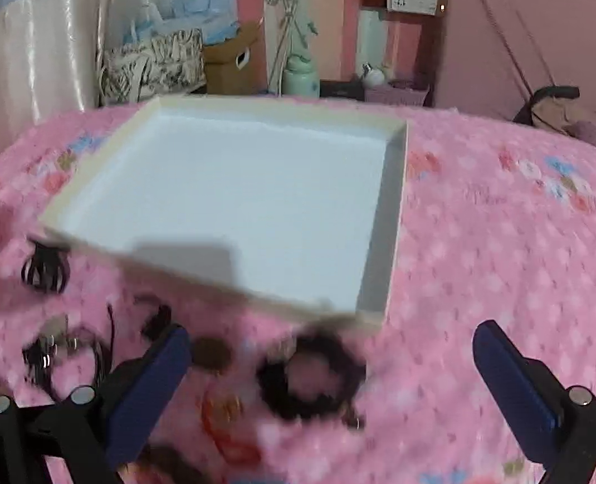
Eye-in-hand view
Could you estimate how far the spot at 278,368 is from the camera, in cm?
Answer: approx. 20.8 cm
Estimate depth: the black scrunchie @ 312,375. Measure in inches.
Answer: approx. 8.1 in
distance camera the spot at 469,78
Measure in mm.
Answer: approx. 792 mm
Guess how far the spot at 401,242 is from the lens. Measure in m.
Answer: approx. 0.282 m
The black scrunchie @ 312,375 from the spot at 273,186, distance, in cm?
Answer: approx. 18.7 cm
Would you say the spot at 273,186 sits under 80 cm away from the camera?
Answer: yes
